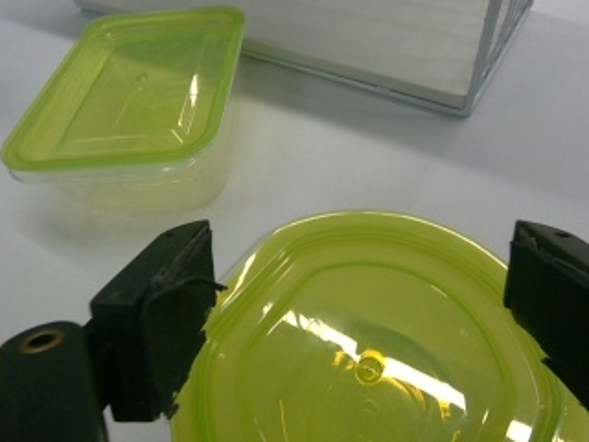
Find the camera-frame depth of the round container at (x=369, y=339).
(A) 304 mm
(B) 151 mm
B
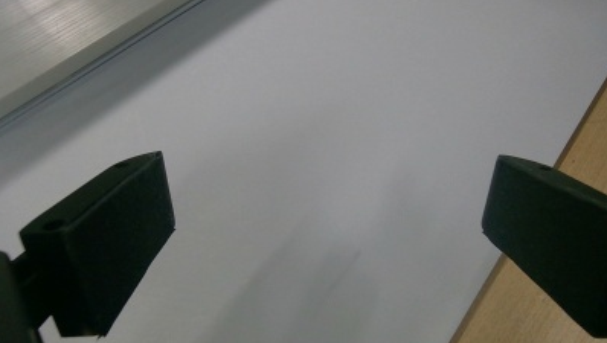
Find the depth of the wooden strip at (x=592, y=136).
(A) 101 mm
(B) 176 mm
B
